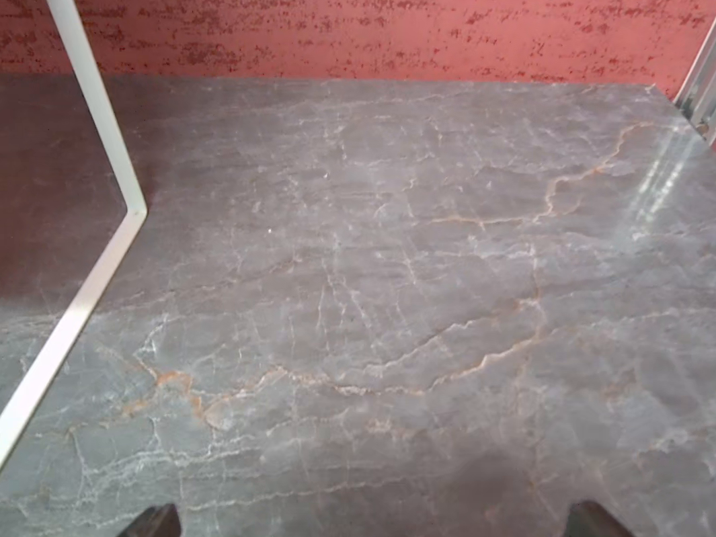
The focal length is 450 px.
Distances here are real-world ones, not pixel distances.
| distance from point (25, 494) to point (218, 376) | 80 mm |
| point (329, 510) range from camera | 171 mm |
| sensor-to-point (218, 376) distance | 209 mm |
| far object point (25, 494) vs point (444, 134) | point (444, 134) |
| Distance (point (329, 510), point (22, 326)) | 176 mm |
